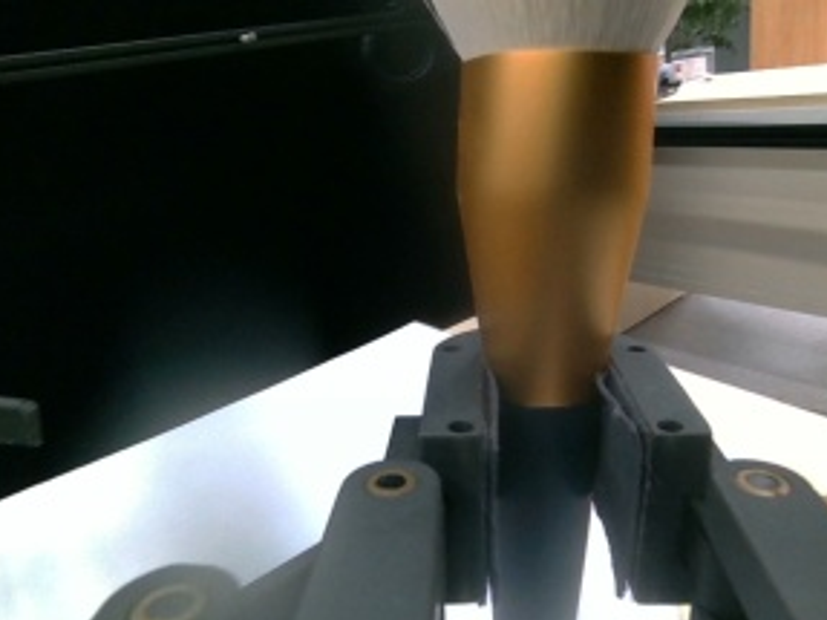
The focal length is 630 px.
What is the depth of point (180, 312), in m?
1.16
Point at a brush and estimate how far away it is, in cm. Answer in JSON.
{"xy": [557, 56], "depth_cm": 7.0}
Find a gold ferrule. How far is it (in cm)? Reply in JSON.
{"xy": [557, 105], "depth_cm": 7.2}
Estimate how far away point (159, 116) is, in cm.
109.2
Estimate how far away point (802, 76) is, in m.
1.48
